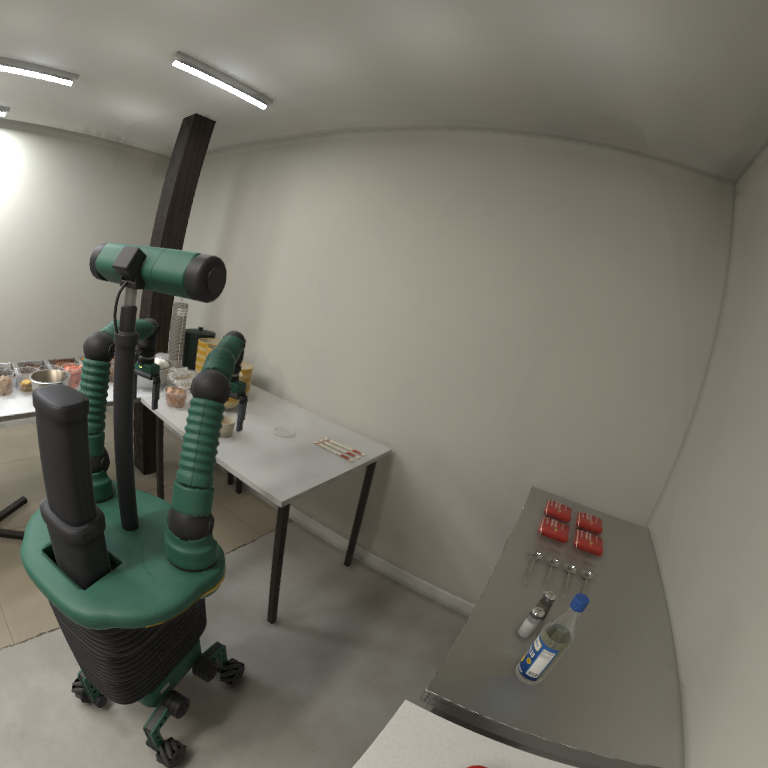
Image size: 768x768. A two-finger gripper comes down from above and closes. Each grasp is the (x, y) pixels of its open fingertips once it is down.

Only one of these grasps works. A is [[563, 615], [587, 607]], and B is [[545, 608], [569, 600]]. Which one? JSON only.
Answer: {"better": "A", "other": "slips"}

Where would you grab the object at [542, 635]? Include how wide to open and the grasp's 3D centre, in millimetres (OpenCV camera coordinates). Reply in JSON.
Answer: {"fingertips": [[562, 598], [582, 624]], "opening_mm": 72, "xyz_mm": [339, 410, 546]}

